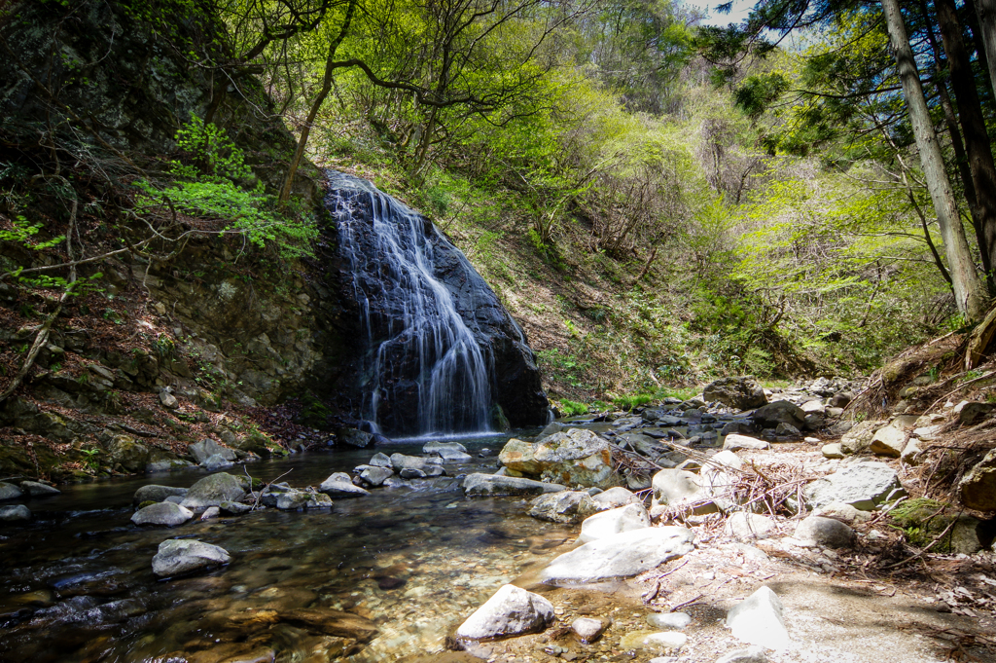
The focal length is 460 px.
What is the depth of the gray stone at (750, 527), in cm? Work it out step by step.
Edges: (726, 522), (774, 528)
Actual size ≈ 29.0 cm
Size in the image = √((774 − 726)² + (528 − 522)²) = 48 px
Distance from the camera = focal length × actual size / size in the image = 460 × 29.0 / 48 = 277.9 cm
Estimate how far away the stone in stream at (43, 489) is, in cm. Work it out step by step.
Edges: (21, 487), (60, 491)
Actual size ≈ 37.2 cm
Size in the image = √((60 − 21)² + (491 − 487)²) = 39 px
Distance from the camera = focal length × actual size / size in the image = 460 × 37.2 / 39 = 438.8 cm
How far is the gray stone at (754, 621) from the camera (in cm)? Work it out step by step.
Edges: (764, 585), (764, 647)
Actual size ≈ 23.6 cm
Size in the image = 647 − 585 = 62 px
Distance from the camera = focal length × actual size / size in the image = 460 × 23.6 / 62 = 175.1 cm
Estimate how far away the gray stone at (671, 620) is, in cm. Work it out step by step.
Edges: (646, 620), (691, 620)
Actual size ≈ 19.3 cm
Size in the image = 691 − 646 = 45 px
Distance from the camera = focal length × actual size / size in the image = 460 × 19.3 / 45 = 197.3 cm
